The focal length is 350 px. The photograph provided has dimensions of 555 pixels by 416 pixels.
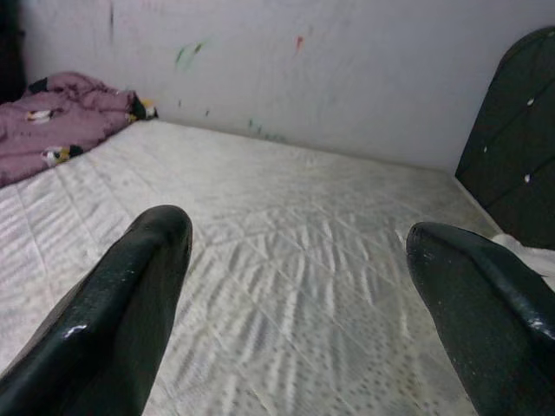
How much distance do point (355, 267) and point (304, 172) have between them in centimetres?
49.9

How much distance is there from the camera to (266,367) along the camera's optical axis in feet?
1.678

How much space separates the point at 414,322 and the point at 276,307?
258mm

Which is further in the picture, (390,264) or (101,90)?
(101,90)

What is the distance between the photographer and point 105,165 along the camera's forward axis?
102.6 centimetres

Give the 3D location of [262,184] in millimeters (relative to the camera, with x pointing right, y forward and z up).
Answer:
(-52, 1062, 70)

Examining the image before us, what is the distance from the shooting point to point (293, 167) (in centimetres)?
121.4

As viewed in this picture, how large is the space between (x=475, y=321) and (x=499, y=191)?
116.8 cm

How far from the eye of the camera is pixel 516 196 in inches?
38.28

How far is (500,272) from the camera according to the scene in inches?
2.72

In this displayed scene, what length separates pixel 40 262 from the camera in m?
0.639

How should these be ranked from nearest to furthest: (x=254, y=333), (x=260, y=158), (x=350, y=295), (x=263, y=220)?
(x=254, y=333)
(x=350, y=295)
(x=263, y=220)
(x=260, y=158)

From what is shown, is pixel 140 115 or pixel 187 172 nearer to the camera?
pixel 187 172

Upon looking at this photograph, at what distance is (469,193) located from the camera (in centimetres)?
121.8

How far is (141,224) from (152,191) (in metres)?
0.889

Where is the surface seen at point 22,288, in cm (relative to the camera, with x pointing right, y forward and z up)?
(-42.5, 57.9, -13.3)

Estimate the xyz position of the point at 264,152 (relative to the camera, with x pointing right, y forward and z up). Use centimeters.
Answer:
(-5.5, 131.5, 20.7)

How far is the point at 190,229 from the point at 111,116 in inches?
54.24

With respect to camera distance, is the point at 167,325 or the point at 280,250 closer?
the point at 167,325

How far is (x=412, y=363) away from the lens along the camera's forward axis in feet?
1.843

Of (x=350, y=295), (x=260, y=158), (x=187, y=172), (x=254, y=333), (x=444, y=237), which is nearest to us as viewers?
(x=444, y=237)

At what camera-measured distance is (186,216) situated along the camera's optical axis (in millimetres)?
103

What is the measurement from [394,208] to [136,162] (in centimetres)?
79.2
